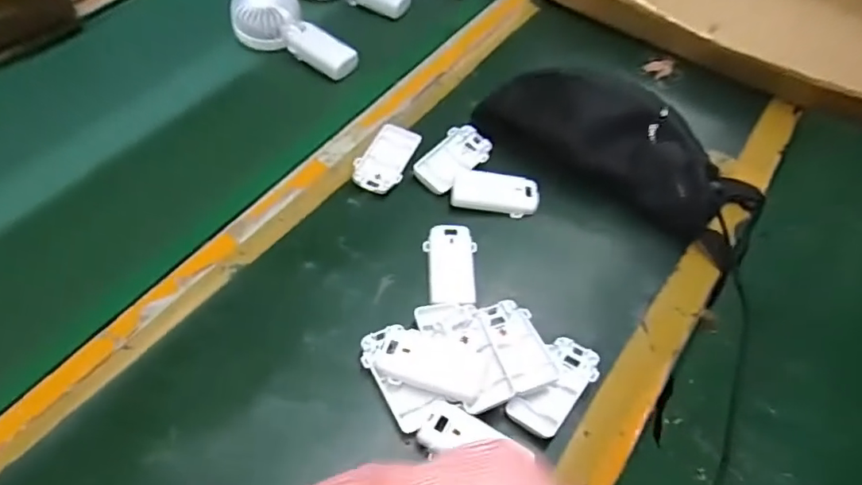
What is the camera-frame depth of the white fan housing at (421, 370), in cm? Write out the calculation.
Edges: (377, 346), (484, 385)
Real span across the line of sight: about 9.9 cm
Span in the image = sqrt((484 - 377)^2 + (385 - 346)^2) = 114 px
Focal length: about 520 px
Distance = focal length * real span / span in the image = 520 * 9.9 / 114 = 45.2 cm
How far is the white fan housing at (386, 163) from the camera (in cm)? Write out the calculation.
Edges: (399, 126), (366, 191)
Real span across the line of sight: about 8.0 cm
Span in the image = sqrt((399 - 366)^2 + (191 - 126)^2) = 73 px
Distance = focal length * real span / span in the image = 520 * 8.0 / 73 = 57.0 cm
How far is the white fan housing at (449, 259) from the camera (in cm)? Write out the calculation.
Edges: (450, 224), (450, 305)
Real span across the line of sight: about 7.9 cm
Span in the image = 305 - 224 = 81 px
Distance = focal length * real span / span in the image = 520 * 7.9 / 81 = 50.7 cm
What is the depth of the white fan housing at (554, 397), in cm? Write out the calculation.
Edges: (583, 346), (525, 430)
Real span across the line of sight: about 9.0 cm
Span in the image = sqrt((583 - 525)^2 + (430 - 346)^2) = 102 px
Distance = focal length * real span / span in the image = 520 * 9.0 / 102 = 45.9 cm
